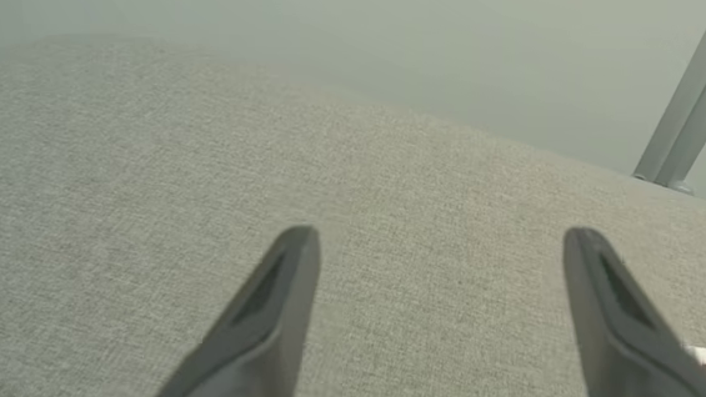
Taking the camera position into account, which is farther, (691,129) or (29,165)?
(691,129)

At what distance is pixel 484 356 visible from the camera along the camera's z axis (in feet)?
0.807

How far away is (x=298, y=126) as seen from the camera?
375 mm

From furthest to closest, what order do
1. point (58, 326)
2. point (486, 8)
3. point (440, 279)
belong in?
point (486, 8) → point (440, 279) → point (58, 326)

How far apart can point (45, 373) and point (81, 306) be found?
31mm

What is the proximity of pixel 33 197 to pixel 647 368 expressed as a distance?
0.270 m

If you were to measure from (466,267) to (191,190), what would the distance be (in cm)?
13.7

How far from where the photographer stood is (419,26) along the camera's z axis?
678 millimetres

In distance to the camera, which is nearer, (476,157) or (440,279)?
(440,279)

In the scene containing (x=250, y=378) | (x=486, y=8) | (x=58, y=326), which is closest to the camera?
(x=250, y=378)

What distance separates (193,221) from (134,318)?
0.203 ft

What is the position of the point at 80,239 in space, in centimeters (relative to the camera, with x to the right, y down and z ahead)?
(-11.1, 1.7, 26.2)

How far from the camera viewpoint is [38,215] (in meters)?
0.269

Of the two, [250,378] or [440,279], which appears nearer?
[250,378]

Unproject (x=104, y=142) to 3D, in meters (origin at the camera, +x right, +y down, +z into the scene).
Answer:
(-0.124, -0.028, 0.322)

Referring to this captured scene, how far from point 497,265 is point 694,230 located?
0.542 ft

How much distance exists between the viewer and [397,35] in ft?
2.258

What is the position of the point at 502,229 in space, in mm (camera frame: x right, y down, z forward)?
(82, 17, 325)

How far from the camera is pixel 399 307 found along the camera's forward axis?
0.260 meters

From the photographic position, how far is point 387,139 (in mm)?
390

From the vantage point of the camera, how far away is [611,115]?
0.684m

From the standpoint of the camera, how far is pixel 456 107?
71.9 centimetres

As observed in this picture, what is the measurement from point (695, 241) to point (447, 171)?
6.38 inches
